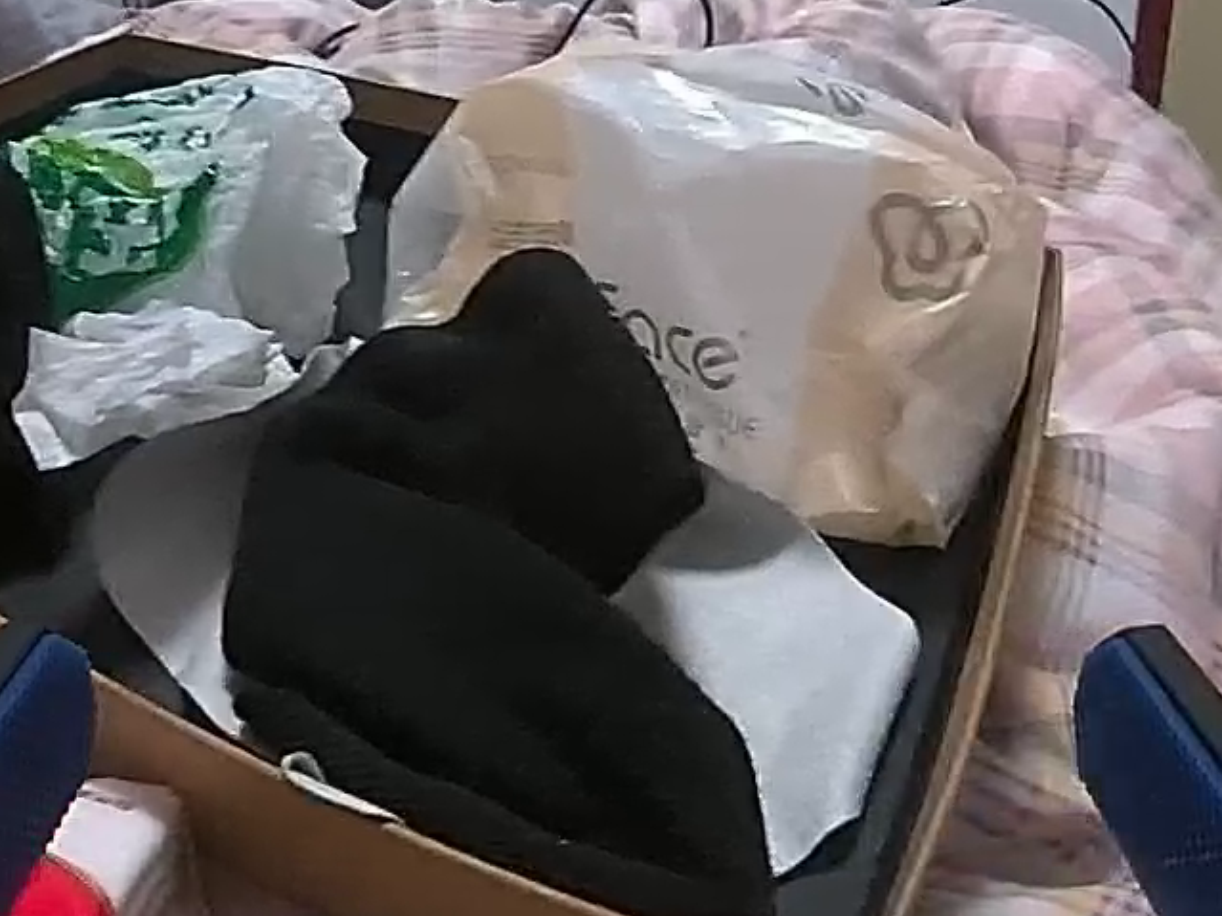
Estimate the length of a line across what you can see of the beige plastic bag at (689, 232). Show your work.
Real span ≈ 14.0 cm
Endpoints: (453, 115), (1017, 394)
Span in the image = √((1017 − 453)² + (394 − 115)²) = 629 px
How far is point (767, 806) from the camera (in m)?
0.168
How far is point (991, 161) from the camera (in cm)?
22.6
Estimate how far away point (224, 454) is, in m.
0.226
